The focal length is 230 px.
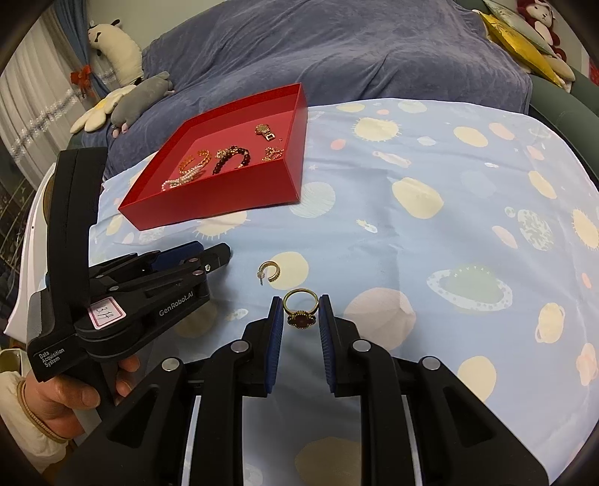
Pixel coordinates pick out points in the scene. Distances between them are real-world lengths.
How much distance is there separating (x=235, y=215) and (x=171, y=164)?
216mm

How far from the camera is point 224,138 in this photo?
0.356 meters

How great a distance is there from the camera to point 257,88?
670mm

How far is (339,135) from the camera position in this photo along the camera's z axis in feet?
0.894

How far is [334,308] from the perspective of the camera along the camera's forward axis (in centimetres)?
15.2

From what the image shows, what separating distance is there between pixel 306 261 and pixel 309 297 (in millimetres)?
31

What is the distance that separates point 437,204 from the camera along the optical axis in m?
0.171

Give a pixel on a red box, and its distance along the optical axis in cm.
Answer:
(225, 202), 22.0 cm

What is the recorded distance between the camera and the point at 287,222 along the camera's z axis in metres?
0.208

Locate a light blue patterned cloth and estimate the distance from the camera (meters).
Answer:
(449, 224), 0.160 meters

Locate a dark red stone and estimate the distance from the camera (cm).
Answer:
(302, 321), 12.7 cm

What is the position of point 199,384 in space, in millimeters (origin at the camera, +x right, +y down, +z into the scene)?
(-35, 50, 64)

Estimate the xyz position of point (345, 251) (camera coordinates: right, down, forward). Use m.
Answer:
(0.035, 0.007, 0.176)

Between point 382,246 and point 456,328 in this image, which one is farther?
point 382,246

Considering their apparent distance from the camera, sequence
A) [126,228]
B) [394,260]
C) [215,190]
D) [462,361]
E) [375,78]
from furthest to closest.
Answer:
[375,78] > [126,228] > [215,190] > [394,260] > [462,361]

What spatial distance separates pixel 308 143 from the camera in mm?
275

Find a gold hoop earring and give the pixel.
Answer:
(270, 272)

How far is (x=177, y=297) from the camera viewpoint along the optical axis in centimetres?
10.8

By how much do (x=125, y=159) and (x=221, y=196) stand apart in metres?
1.129

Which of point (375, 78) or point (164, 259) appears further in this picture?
point (375, 78)
